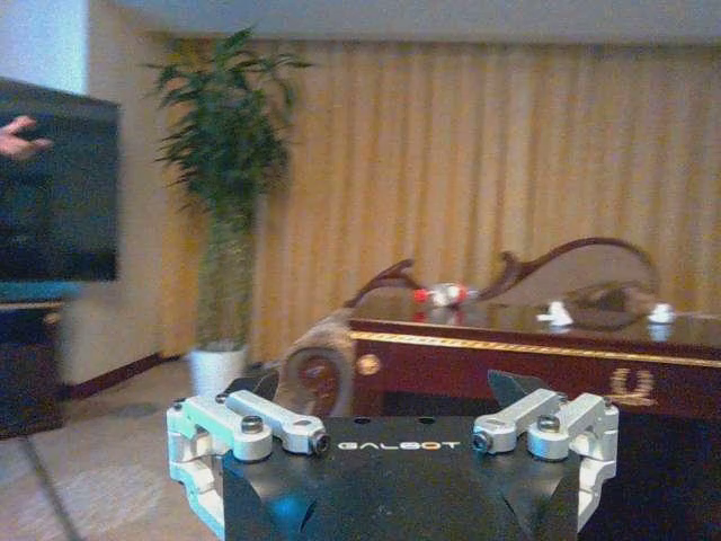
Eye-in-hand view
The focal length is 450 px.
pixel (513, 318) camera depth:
41.8 in
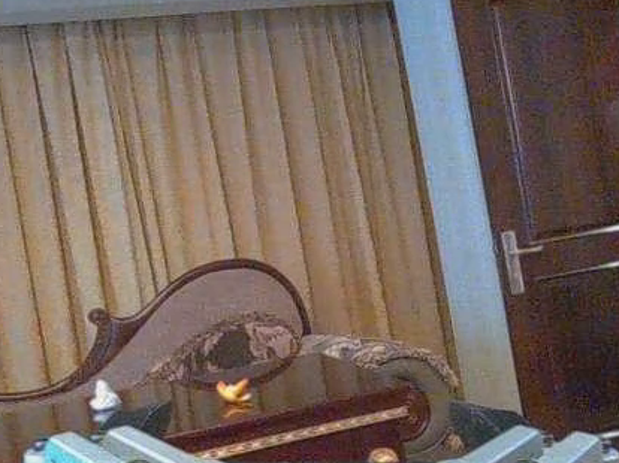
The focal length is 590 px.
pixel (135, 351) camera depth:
86.2 in
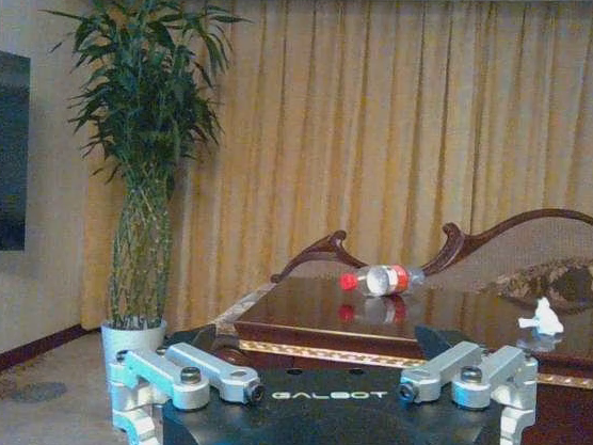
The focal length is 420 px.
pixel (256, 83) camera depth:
109.6 in
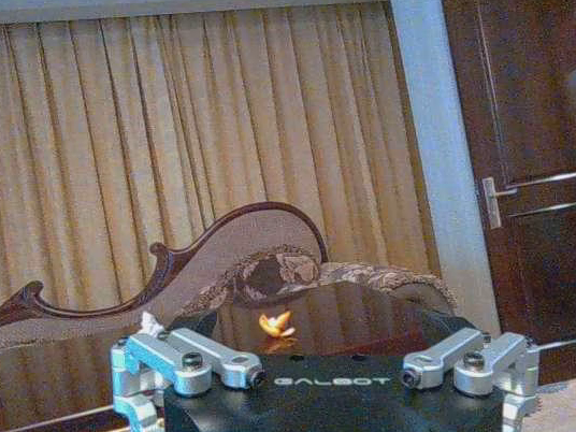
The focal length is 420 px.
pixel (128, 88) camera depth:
99.4 in
